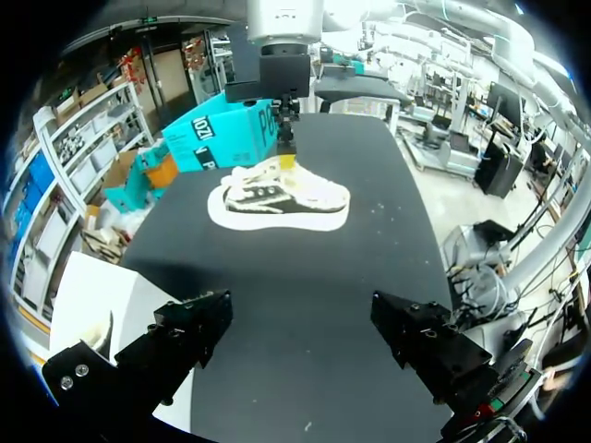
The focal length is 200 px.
(1) Is the distance from the camera to the spot at pixel (446, 182) smaller than the distance from the camera to the spot at pixel (272, 314)? Reply YES or NO.
Solution: NO
(2) farther from camera: the spot at pixel (384, 164) or the spot at pixel (305, 139)?
Solution: the spot at pixel (305, 139)
(3) Is distance camera to the spot at pixel (278, 305) smaller than 20 inches? Reply YES or NO.
Solution: YES
(4) The spot at pixel (384, 164) and the spot at pixel (278, 305): distance?
Solution: 16.2 inches
(5) is the spot at pixel (216, 117) further away than 30 inches from cam
Reply YES or NO.
Solution: NO
